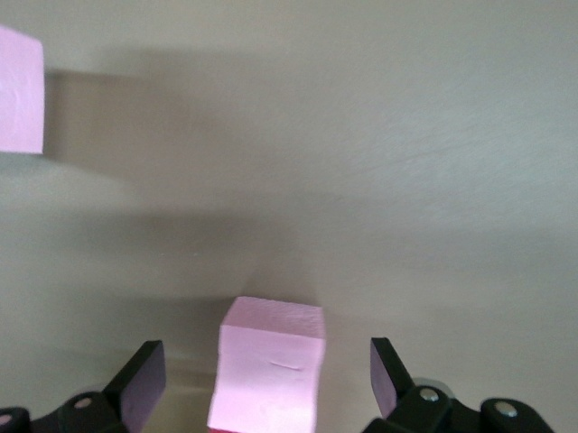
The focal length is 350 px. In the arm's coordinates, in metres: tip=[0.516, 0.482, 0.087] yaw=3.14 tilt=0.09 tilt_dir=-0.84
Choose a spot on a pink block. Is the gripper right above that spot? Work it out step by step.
Pink block: at (272, 340)
Spot straight below the gripper: (275, 318)
Error right in the image ≈ -0.001 m
Error up in the image ≈ -0.008 m
Image right, in the arm's axes = (cos(yaw), sin(yaw)) = (cos(3.14), sin(3.14)) = (-1.000, 0.002)
Image up, in the arm's axes = (-sin(yaw), cos(yaw)) = (-0.002, -1.000)
Move = error right × image right + error up × image up = -0.001 × (-1.000, 0.002) + (-0.008) × (-0.002, -1.000) = (0.001, 0.008) m
Target = tip + move = (0.516, 0.482) + (0.001, 0.008) = (0.517, 0.490) m
Length of the move = √(0.001² + 0.008²) = 0.008 m
Lined up (within 0.02 m)? 0.008 < 0.02, so yes
